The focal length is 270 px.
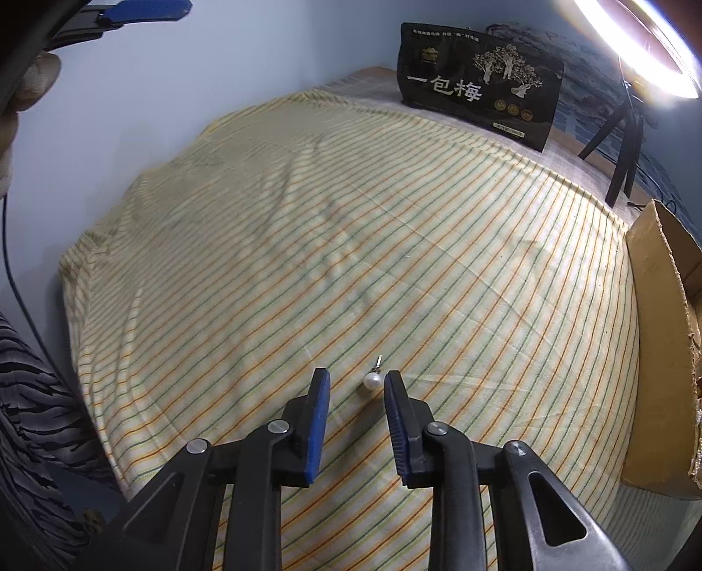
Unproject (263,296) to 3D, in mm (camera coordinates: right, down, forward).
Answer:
(-56, -6, 163)

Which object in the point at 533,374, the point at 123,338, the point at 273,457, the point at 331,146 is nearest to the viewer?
the point at 273,457

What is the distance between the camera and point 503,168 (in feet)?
0.731

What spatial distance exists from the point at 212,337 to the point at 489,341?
164 mm

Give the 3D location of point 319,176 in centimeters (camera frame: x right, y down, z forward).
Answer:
(-3.0, -11.4, 22.0)

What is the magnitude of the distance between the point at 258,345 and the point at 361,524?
11.1 centimetres

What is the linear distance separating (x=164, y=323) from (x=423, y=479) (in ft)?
0.603

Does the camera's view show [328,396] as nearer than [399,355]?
Yes

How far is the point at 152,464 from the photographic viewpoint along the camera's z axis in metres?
0.107

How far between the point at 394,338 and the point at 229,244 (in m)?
0.141

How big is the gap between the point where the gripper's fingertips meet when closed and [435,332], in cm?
5.0

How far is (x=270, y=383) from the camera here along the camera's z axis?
135 millimetres

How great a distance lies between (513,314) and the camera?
14.2cm

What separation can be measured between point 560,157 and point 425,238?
12.32 inches

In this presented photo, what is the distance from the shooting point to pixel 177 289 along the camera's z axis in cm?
17.1

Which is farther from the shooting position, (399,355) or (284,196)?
(284,196)

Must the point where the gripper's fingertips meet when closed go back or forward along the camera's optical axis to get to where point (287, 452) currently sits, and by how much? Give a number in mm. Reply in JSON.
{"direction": "back", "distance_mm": 59}

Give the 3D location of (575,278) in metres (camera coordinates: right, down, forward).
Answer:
(0.168, -0.020, 0.152)

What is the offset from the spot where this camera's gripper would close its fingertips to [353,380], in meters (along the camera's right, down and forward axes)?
(-0.001, 0.002, 0.005)

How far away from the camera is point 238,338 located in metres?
0.149

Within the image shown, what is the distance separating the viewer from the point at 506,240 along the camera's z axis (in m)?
0.173

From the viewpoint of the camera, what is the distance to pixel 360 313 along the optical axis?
0.153 metres

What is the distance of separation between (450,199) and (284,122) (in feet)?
0.835

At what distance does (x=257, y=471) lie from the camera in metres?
0.057

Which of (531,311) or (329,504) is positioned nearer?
(329,504)

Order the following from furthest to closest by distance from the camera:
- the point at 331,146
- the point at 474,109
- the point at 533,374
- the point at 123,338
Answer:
the point at 474,109 → the point at 331,146 → the point at 123,338 → the point at 533,374

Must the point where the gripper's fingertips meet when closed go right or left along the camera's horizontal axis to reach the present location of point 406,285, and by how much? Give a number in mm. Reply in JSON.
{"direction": "right", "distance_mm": 31}
